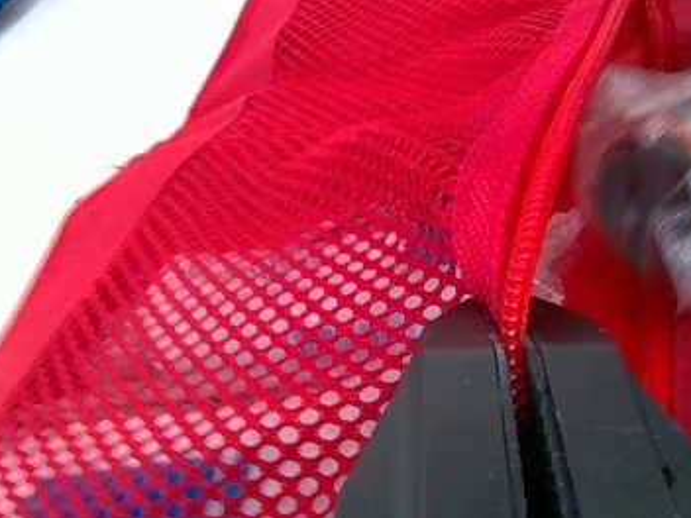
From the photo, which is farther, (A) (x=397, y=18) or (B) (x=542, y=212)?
(A) (x=397, y=18)

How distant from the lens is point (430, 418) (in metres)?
0.067

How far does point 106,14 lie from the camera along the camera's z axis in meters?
0.329

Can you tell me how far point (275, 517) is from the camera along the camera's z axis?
0.104m

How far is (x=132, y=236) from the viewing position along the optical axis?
6.48 inches

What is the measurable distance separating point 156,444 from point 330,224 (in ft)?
0.159

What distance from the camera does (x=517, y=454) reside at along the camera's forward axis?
2.47 inches

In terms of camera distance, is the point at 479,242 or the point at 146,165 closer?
the point at 479,242

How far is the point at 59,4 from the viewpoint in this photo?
14.16 inches

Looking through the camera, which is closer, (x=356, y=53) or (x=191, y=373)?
(x=191, y=373)

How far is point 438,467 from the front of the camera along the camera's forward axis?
62 mm

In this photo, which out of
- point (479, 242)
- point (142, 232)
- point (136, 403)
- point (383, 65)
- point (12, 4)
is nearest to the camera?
point (479, 242)

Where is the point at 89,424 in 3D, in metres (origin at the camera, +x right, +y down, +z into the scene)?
(-0.040, 0.026, 0.128)

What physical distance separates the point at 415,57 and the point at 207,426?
12.1 cm

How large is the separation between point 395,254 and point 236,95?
0.116 meters

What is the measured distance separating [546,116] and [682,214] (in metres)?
0.027

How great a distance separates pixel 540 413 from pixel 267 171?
11.0 centimetres

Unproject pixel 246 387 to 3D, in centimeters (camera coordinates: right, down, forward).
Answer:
(-1.5, 2.0, 12.1)

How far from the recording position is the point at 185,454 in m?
0.116

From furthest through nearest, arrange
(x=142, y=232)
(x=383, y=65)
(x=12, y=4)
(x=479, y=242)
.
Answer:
(x=12, y=4) > (x=383, y=65) > (x=142, y=232) > (x=479, y=242)

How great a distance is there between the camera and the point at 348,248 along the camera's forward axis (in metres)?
0.136

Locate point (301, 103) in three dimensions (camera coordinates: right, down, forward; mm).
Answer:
(-11, -40, 203)
